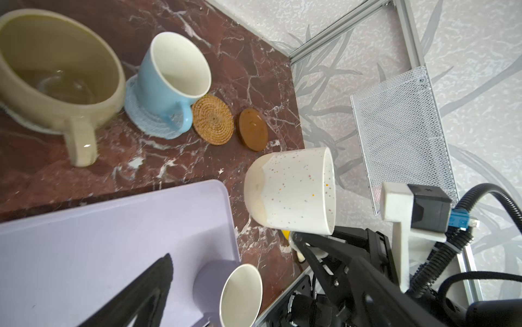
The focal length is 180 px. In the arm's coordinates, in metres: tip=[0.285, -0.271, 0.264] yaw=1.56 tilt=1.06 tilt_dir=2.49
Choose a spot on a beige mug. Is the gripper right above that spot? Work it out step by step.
Beige mug: at (62, 77)
Where the gripper would land: (124, 242)
Gap right in the picture: about -0.103 m
Gap up in the picture: about 0.188 m
Picture right, in the arm's axes = (cos(yaw), sin(yaw)) = (cos(1.56), sin(1.56)) = (0.011, 1.000)
Picture up, in the arm's axes = (-sin(yaw), cos(yaw)) = (-1.000, 0.011)
Move = gap right * picture right + gap up * picture up = -0.103 * (0.011, 1.000) + 0.188 * (-1.000, 0.011) = (-0.189, -0.101) m
Target = tip + move = (0.285, -0.271) + (-0.189, -0.101) = (0.096, -0.372) m
Length of the move = sqrt((-0.189)^2 + (-0.101)^2) = 0.214 m
Lined up (within 0.02 m)? 0.214 >= 0.02, so no
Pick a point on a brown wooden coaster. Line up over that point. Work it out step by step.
Brown wooden coaster: at (252, 125)
Where the gripper would land: (124, 242)
Gap right in the picture: about 0.234 m
Gap up in the picture: about 0.259 m
Picture right, in the arm's axes = (cos(yaw), sin(yaw)) = (cos(1.56), sin(1.56)) = (0.011, 1.000)
Picture up, in the arm's axes = (-sin(yaw), cos(yaw)) = (-1.000, 0.011)
Move = gap right * picture right + gap up * picture up = 0.234 * (0.011, 1.000) + 0.259 * (-1.000, 0.011) = (-0.256, 0.237) m
Target = tip + move = (0.285, -0.271) + (-0.256, 0.237) = (0.029, -0.034) m
Length of the move = sqrt((-0.256)^2 + 0.237^2) = 0.349 m
Already lined up (within 0.02 m)? 0.349 >= 0.02, so no
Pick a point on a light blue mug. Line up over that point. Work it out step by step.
Light blue mug: at (174, 79)
Where the gripper would land: (124, 242)
Gap right in the picture: about 0.017 m
Gap up in the picture: about 0.243 m
Picture right, in the arm's axes = (cos(yaw), sin(yaw)) = (cos(1.56), sin(1.56)) = (0.011, 1.000)
Picture up, in the arm's axes = (-sin(yaw), cos(yaw)) = (-1.000, 0.011)
Move = gap right * picture right + gap up * picture up = 0.017 * (0.011, 1.000) + 0.243 * (-1.000, 0.011) = (-0.243, 0.020) m
Target = tip + move = (0.285, -0.271) + (-0.243, 0.020) = (0.042, -0.251) m
Length of the move = sqrt((-0.243)^2 + 0.020^2) = 0.244 m
Already lined up (within 0.02 m)? 0.244 >= 0.02, so no
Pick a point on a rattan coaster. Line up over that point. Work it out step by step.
Rattan coaster: at (213, 120)
Where the gripper would land: (124, 242)
Gap right in the picture: about 0.118 m
Gap up in the picture: about 0.224 m
Picture right, in the arm's axes = (cos(yaw), sin(yaw)) = (cos(1.56), sin(1.56)) = (0.011, 1.000)
Picture up, in the arm's axes = (-sin(yaw), cos(yaw)) = (-1.000, 0.011)
Move = gap right * picture right + gap up * picture up = 0.118 * (0.011, 1.000) + 0.224 * (-1.000, 0.011) = (-0.223, 0.120) m
Target = tip + move = (0.285, -0.271) + (-0.223, 0.120) = (0.062, -0.151) m
Length of the move = sqrt((-0.223)^2 + 0.120^2) = 0.253 m
Already lined up (within 0.02 m)? 0.253 >= 0.02, so no
